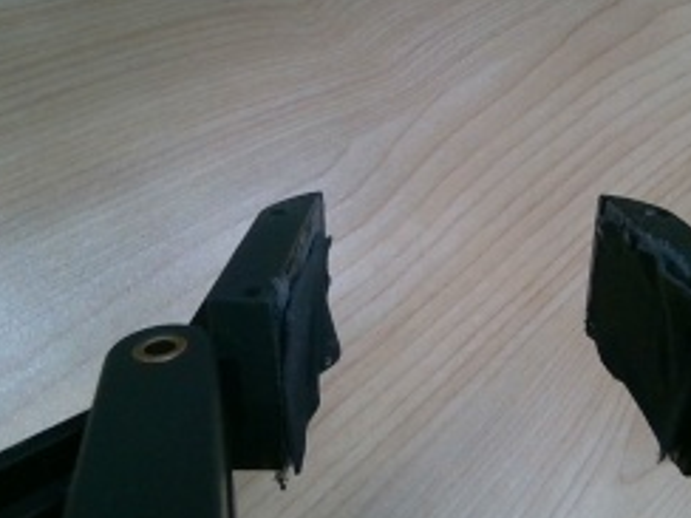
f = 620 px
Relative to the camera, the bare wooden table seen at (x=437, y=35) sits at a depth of 8.2 inches.
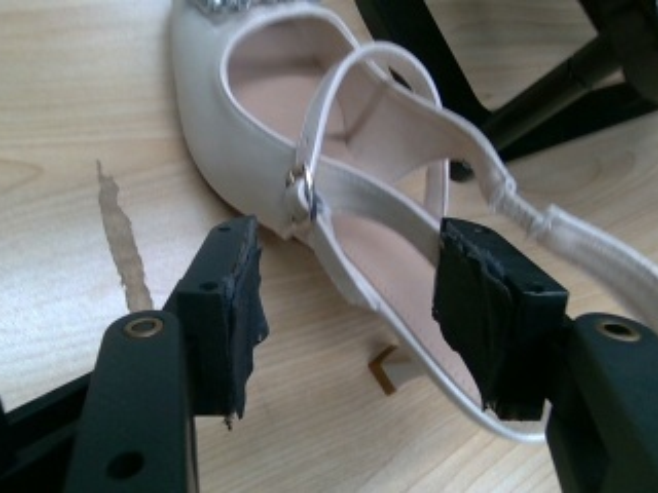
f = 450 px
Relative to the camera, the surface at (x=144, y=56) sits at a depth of 7.3 inches.
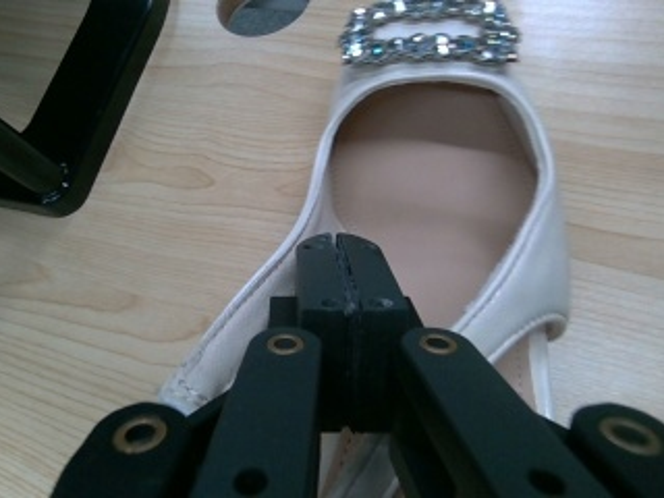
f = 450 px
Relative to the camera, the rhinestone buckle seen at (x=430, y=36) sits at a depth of 6.5 inches.
